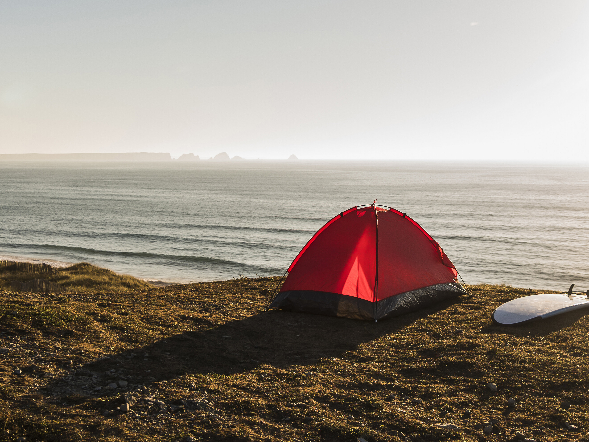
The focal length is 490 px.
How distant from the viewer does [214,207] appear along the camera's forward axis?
209 ft

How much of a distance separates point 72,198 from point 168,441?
7818 cm

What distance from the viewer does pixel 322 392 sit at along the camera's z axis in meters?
7.36

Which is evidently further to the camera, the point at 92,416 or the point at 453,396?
the point at 453,396

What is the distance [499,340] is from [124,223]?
44.3 meters

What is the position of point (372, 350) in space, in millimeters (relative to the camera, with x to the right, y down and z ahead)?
(1489, 2476, 9467)

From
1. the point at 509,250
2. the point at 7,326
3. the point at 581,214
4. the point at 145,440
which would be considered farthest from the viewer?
the point at 581,214

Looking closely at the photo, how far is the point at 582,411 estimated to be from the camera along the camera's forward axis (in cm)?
683

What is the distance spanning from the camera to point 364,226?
1235cm

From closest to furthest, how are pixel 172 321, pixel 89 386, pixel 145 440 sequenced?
1. pixel 145 440
2. pixel 89 386
3. pixel 172 321

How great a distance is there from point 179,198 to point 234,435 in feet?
245

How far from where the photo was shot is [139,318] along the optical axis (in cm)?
1093

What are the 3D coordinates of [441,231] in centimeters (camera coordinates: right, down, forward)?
(1307, 93, 4412)

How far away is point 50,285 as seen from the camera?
18924 millimetres

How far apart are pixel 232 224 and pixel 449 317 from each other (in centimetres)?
3803

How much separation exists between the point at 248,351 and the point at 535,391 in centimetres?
487

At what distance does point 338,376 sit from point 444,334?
3.26 meters

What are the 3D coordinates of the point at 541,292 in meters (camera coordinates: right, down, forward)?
(7.01, 2.03, 14.09)

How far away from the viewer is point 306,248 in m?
12.5

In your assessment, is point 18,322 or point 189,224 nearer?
point 18,322

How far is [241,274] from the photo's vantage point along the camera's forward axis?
28.3 metres

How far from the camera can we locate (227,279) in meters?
26.7

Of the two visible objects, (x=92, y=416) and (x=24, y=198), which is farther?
(x=24, y=198)
